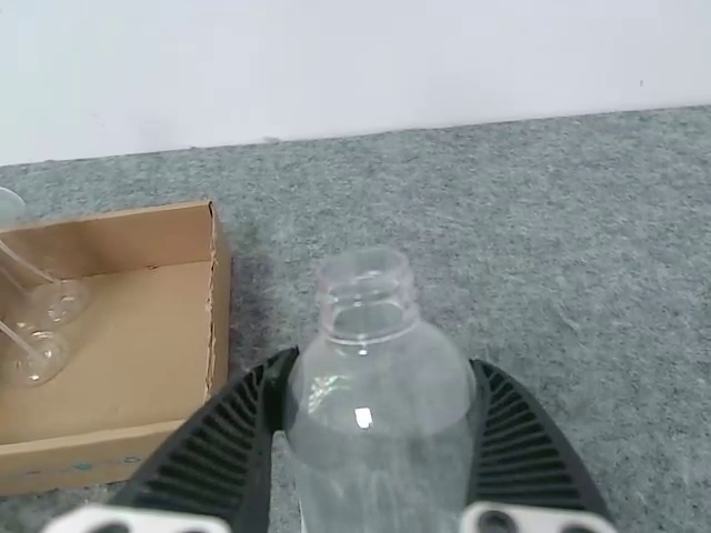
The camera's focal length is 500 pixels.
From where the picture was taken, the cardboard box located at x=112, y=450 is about 0.234 m away.
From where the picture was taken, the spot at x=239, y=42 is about 0.403 m away.
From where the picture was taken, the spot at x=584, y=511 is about 0.077 m away.
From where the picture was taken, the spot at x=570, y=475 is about 0.084 m away.
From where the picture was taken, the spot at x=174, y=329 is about 0.330 m away.
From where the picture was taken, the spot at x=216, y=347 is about 0.279 m away.
